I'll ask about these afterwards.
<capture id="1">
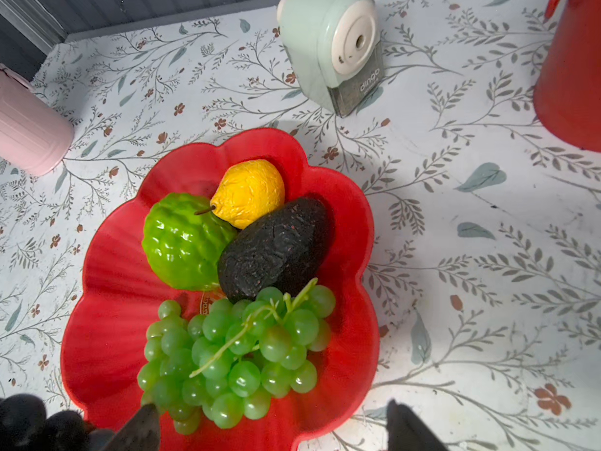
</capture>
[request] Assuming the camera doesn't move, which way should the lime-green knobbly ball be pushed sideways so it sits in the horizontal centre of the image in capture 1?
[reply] right
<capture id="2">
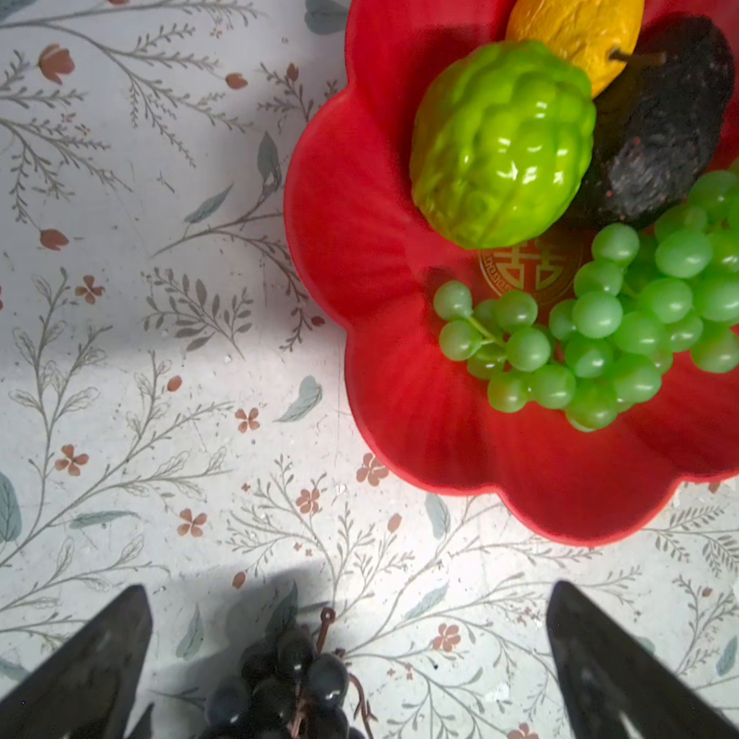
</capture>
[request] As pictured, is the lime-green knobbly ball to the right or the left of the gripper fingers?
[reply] right
